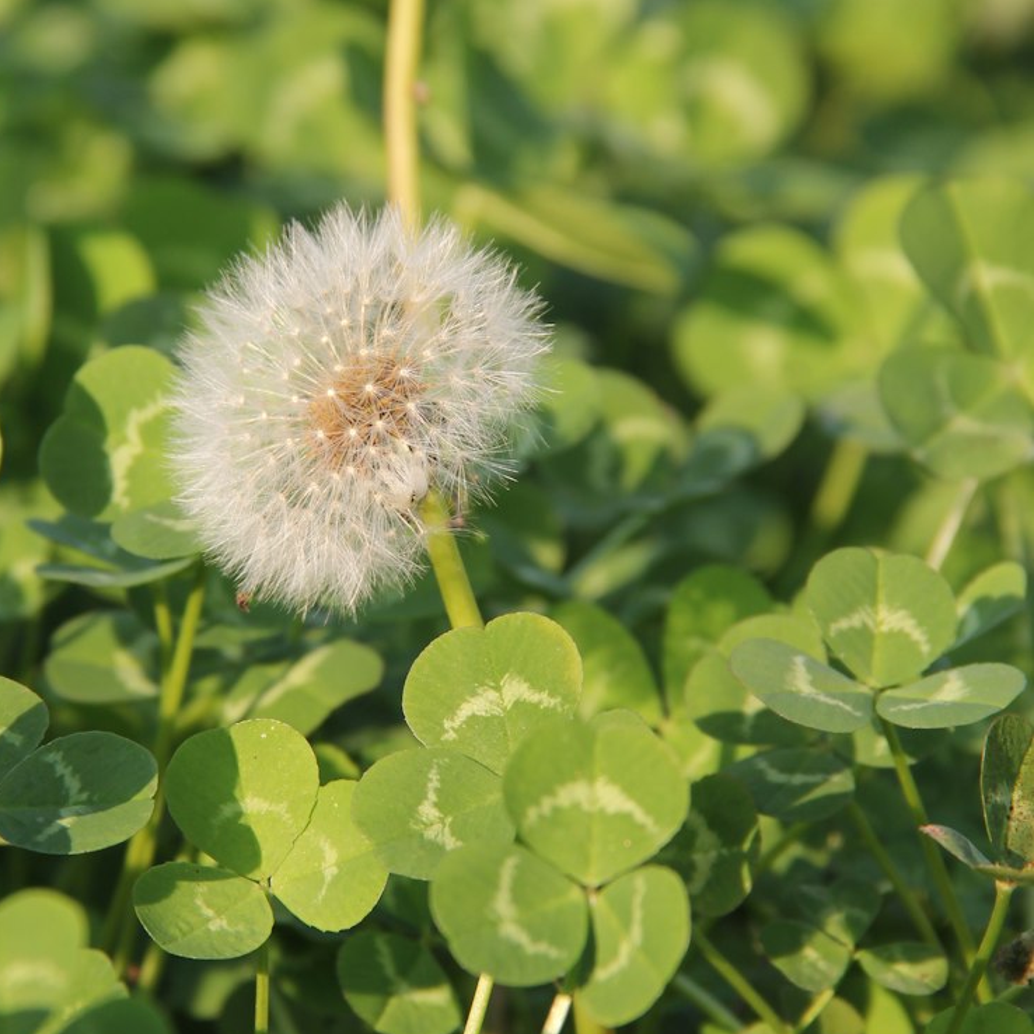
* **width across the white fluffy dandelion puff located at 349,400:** 0.040m.
